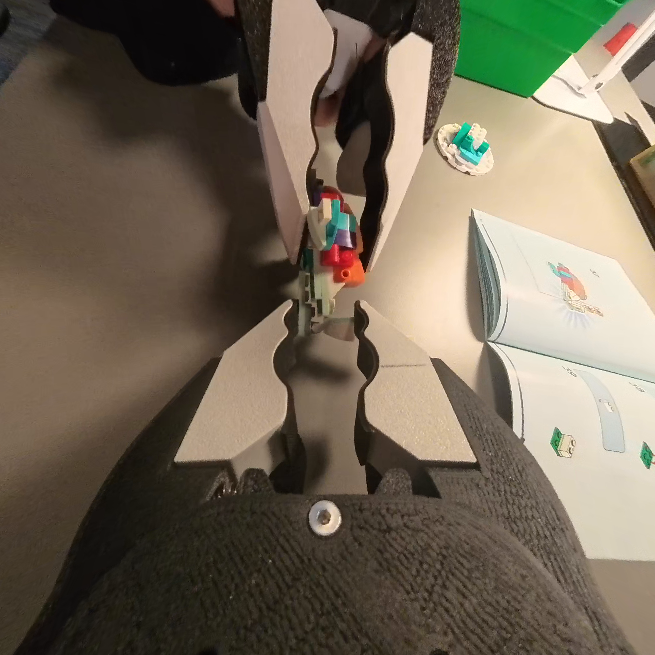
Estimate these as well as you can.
Which is the closer of the two, the surface at <556, 12> or the surface at <551, 342>? The surface at <551, 342>.
distance the surface at <264, 454> and the surface at <199, 298>
In inches, please. 4.3 in.
Quick sanity check: the surface at <264, 454> more than 5 in out from the camera? No.
which one is more distant the surface at <411, 279> or the surface at <547, 164> The surface at <547, 164>.
What's the range from the camera to the surface at <199, 298> (inches)? 5.9 in.
What distance is the surface at <321, 316> from the camera at (inches)? 5.4 in.
